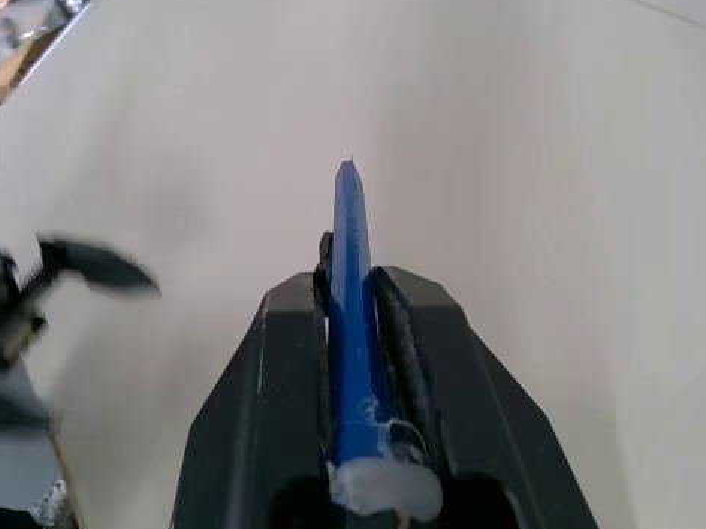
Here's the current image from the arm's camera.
The camera is separated from the surface at (379, 478) by 0.060 meters.
Looking at the surface at (449, 356) and the surface at (326, 262), the one further back is the surface at (326, 262).
In the real scene, the surface at (72, 387) and the surface at (379, 478) are separated by 0.328 meters, point to point.
In the depth comparison of the surface at (50, 73) and the surface at (252, 344), the closer one is the surface at (252, 344).
The surface at (434, 336) appears at a camera distance of 0.072 meters.
